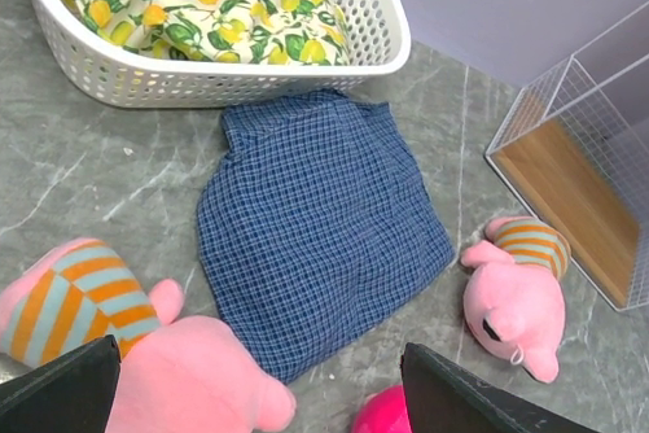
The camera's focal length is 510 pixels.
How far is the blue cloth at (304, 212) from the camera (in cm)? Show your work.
Physical size ≈ 22.9 cm
Edges: (251, 105), (364, 332)
Size in pixels = √((364 - 251)² + (332 - 105)²) = 254 px
Distance = focal length · physical size / size in pixels = 510 · 22.9 / 254 = 46.0 cm
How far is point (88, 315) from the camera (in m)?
0.285
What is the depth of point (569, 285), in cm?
67.4
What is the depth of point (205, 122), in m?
0.458
